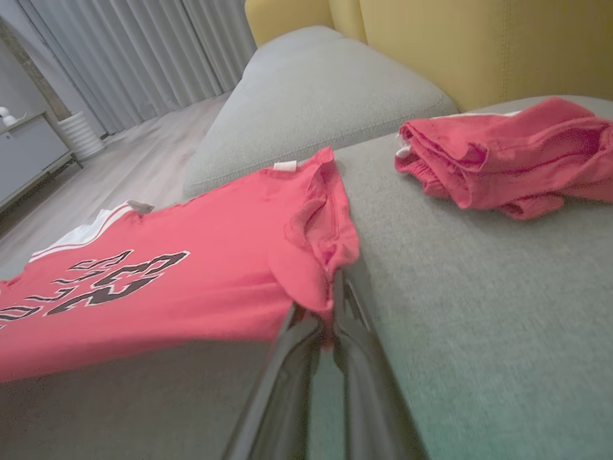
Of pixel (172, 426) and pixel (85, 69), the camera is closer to pixel (172, 426).
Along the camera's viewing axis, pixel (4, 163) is 210.9 cm out.
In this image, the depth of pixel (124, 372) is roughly 20.7 cm.
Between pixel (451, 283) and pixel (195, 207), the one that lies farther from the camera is pixel (195, 207).
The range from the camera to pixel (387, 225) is 23.9 cm.
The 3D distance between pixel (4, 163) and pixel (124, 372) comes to 270.4 cm.
